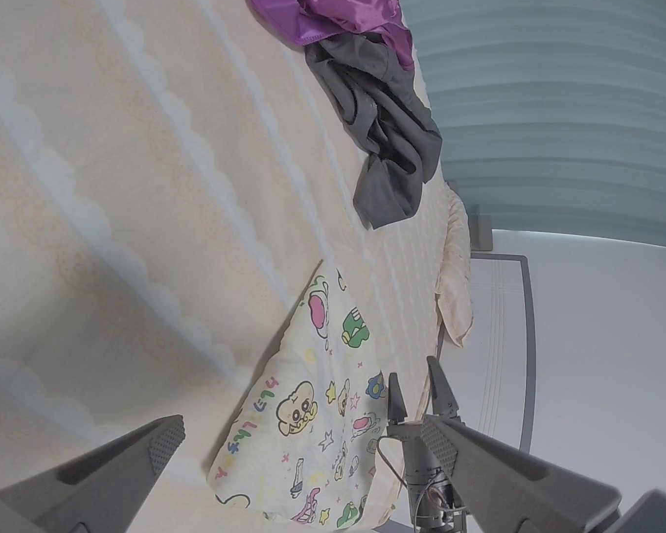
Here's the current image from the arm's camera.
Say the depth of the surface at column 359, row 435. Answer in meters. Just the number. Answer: 0.316
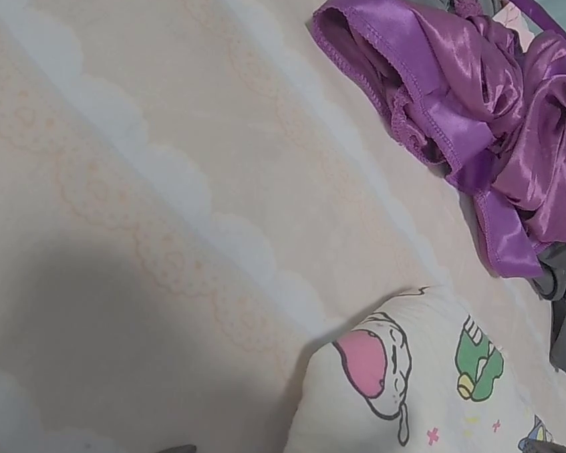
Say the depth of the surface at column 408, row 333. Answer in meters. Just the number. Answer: 0.124
